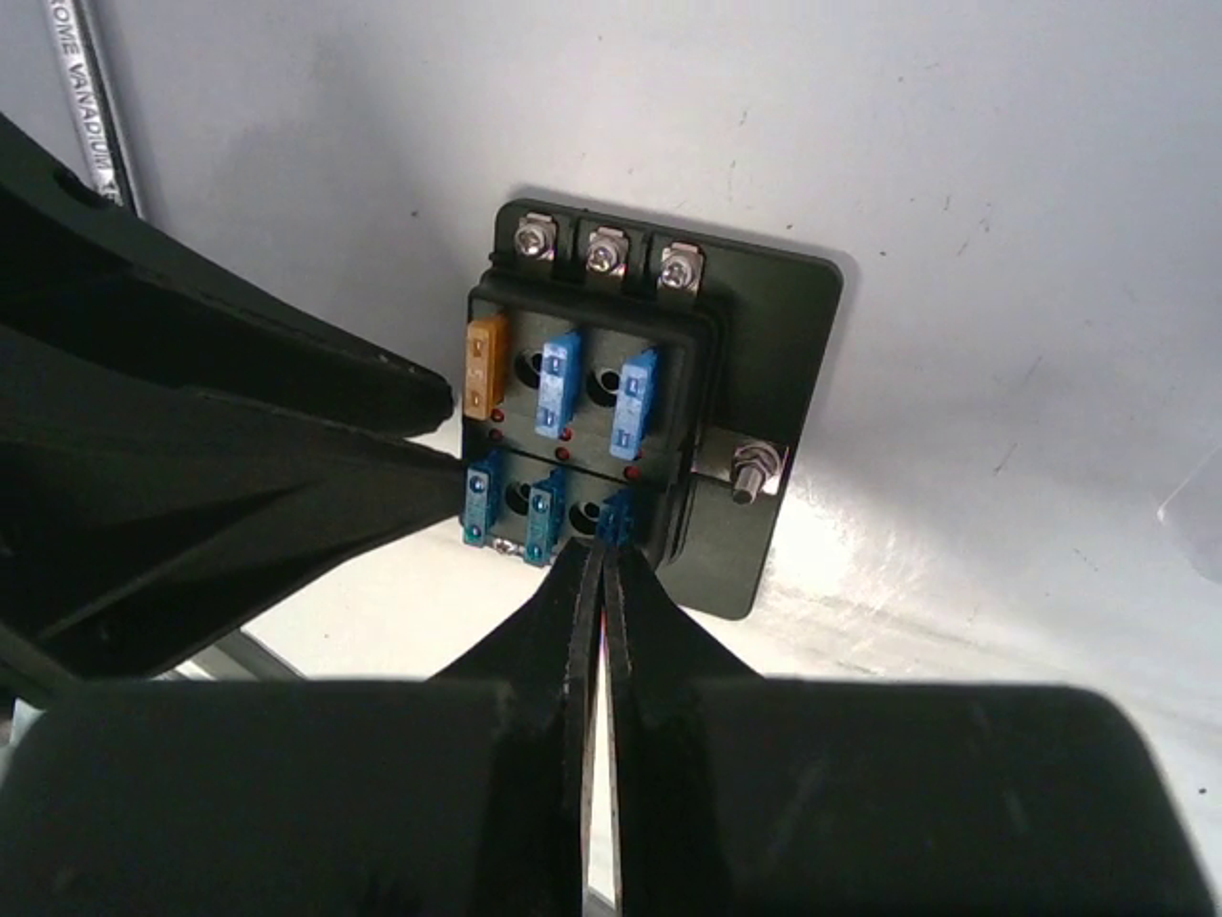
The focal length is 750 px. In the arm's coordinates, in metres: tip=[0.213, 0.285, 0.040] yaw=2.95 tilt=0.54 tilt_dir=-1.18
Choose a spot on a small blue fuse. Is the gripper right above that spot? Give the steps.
Small blue fuse: pixel (482, 507)
Where the gripper would land: (609, 522)
Error right in the image ~ -0.026 m
Error up in the image ~ 0.003 m
Image right, in the arm's axes = (cos(yaw), sin(yaw)) = (cos(2.95), sin(2.95)) = (-0.982, 0.190)
Image up, in the arm's axes = (-sin(yaw), cos(yaw)) = (-0.190, -0.982)
Move = error right * image right + error up * image up = -0.026 * (-0.982, 0.190) + 0.003 * (-0.190, -0.982) = (0.025, -0.008) m
Target = tip + move = (0.213, 0.285) + (0.025, -0.008) = (0.238, 0.277) m
Distance to move = sqrt(0.025**2 + (-0.008)**2) = 0.026 m
Lined up (within 0.02 m)? 0.026 >= 0.02, so no
